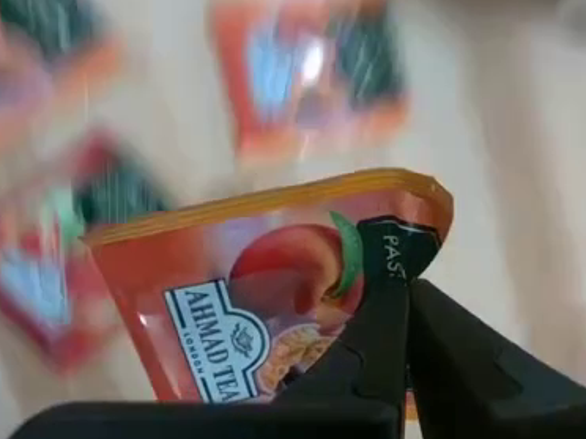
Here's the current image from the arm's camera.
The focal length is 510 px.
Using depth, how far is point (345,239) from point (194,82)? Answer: About 0.134 meters.
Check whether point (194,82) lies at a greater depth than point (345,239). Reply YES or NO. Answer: YES.
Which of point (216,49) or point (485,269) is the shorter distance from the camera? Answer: Point (216,49).
